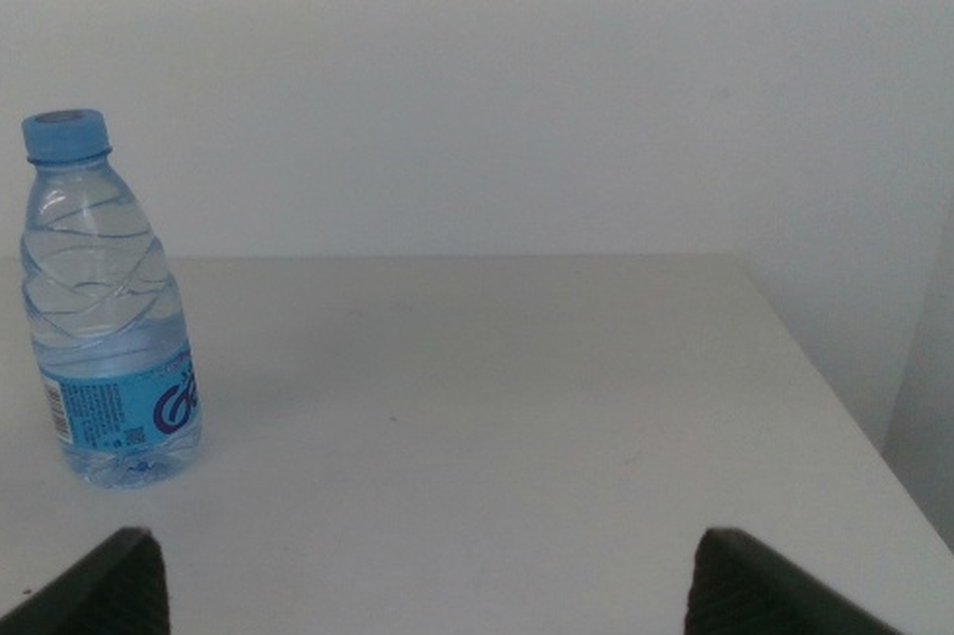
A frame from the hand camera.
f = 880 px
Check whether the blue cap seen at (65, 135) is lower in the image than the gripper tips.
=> no
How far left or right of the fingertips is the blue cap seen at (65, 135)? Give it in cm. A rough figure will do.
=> left 13 centimetres
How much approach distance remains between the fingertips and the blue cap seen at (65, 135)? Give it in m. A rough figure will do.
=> 0.25 metres
